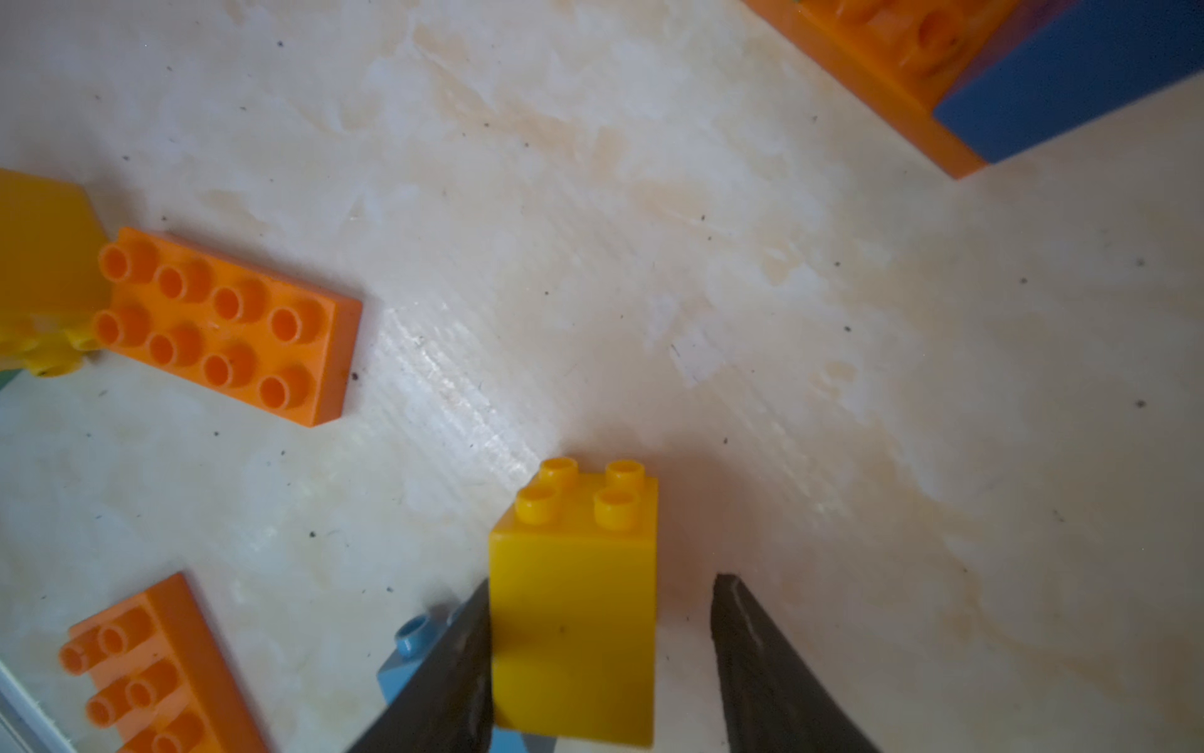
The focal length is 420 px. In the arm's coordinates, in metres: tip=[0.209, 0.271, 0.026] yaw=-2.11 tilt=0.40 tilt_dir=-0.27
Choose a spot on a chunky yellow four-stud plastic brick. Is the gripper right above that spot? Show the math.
Chunky yellow four-stud plastic brick: pixel (573, 605)
Spot straight below the gripper: (607, 603)
Gap right in the image ≈ -0.005 m
Gap up in the image ≈ 0.010 m
Image right, in the arm's axes = (cos(yaw), sin(yaw)) = (cos(-2.11), sin(-2.11)) = (-0.513, -0.858)
Image up, in the arm's axes = (-sin(yaw), cos(yaw)) = (0.858, -0.513)
Move = gap right · image right + gap up · image up = -0.005 · (-0.513, -0.858) + 0.010 · (0.858, -0.513) = (0.011, -0.001) m
Target = tip + move = (0.209, 0.271) + (0.011, -0.001) = (0.220, 0.270) m
Length of the move = √(0.011² + (-0.001)²) = 0.011 m
Lined up (within 0.02 m)? 0.011 < 0.02, so yes
